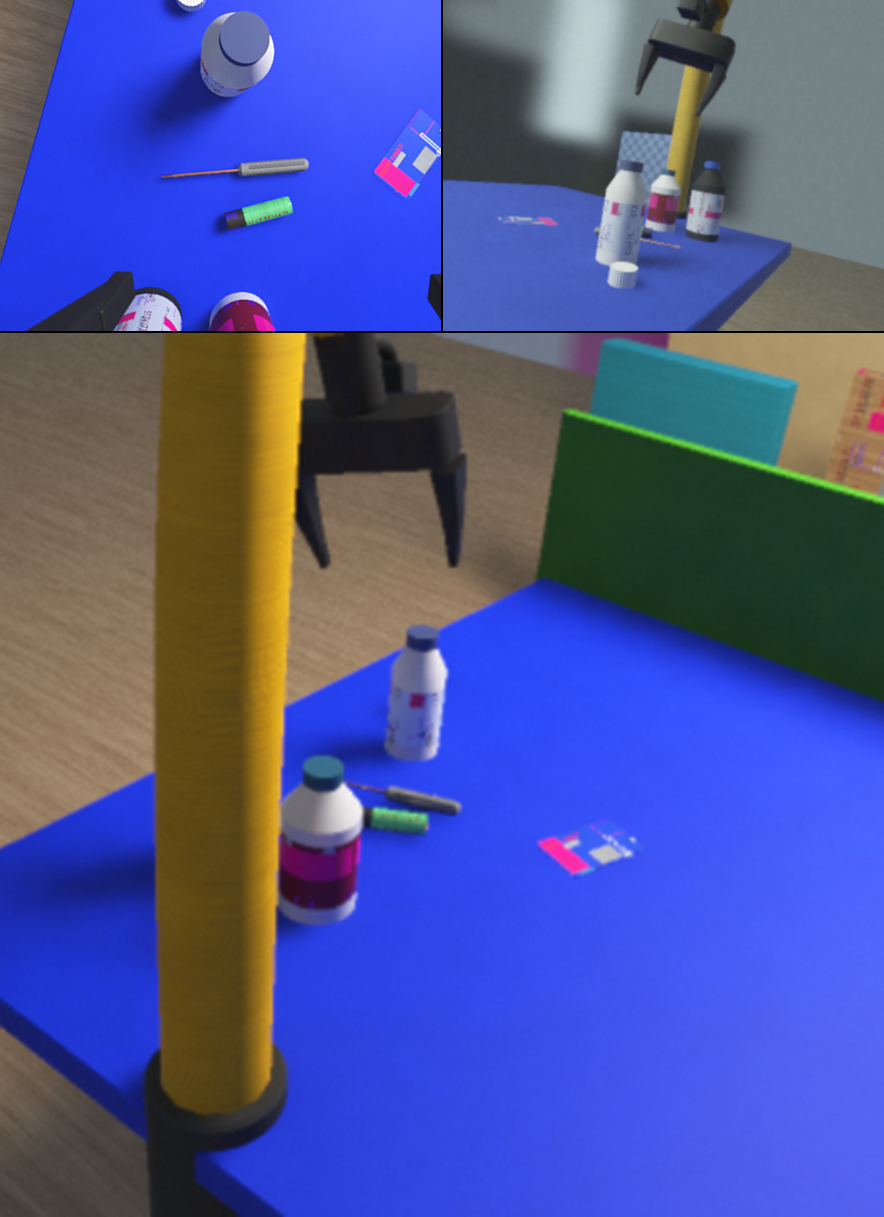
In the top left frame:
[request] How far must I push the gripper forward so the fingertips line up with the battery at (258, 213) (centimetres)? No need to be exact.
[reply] 21 centimetres
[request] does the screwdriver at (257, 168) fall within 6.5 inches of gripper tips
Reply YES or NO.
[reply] NO
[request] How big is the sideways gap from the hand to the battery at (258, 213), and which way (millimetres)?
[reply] left by 19 millimetres
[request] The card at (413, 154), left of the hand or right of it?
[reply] right
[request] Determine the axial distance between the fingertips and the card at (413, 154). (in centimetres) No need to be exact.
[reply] 27 centimetres
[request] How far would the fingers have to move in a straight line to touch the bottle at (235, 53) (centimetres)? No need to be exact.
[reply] 14 centimetres
